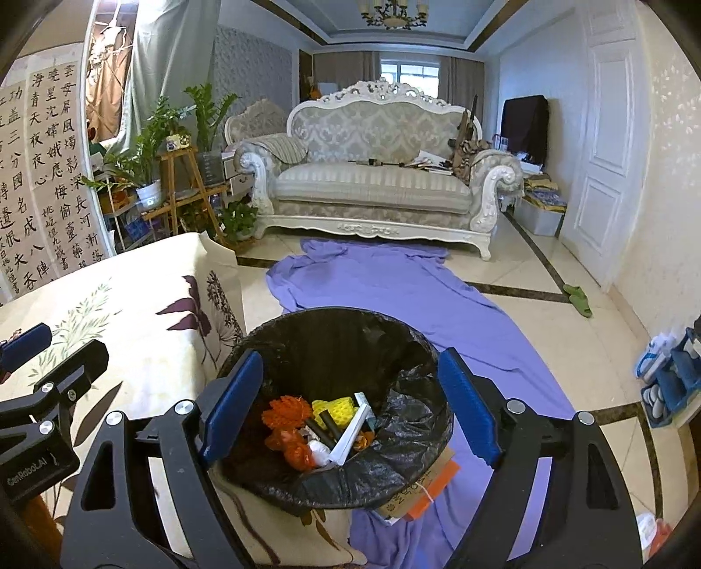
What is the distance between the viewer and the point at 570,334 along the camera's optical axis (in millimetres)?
1038

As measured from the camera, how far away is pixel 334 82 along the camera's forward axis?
4422 millimetres

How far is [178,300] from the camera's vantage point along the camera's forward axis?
0.284m

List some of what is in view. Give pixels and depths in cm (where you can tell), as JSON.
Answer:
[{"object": "purple sheet", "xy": [393, 297], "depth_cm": 129.3}, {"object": "white door", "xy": [604, 175]}, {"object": "trash bin", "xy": [333, 333], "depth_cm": 38.8}, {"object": "ornate white-framed sofa", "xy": [377, 175], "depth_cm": 153.6}, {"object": "black plastic bag", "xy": [416, 419], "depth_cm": 27.4}, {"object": "wooden stand", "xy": [180, 175], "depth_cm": 121.0}]

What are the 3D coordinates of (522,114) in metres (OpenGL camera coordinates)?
(2.126, 2.098, -2.372)

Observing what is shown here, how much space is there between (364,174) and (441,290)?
0.822 m

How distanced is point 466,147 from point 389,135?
24.85 inches

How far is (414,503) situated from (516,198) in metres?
2.773

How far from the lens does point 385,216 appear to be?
5.351 ft

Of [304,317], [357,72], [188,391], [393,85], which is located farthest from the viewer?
[357,72]

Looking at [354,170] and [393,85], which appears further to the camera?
[393,85]

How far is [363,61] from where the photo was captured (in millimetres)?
4134

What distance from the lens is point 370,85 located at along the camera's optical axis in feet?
6.192

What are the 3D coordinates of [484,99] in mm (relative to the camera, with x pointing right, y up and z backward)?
(2585, 3561, -3883)

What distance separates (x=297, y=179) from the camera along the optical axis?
5.257 ft

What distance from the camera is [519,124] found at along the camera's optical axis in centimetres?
247.4

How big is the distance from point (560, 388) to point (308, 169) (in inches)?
71.15
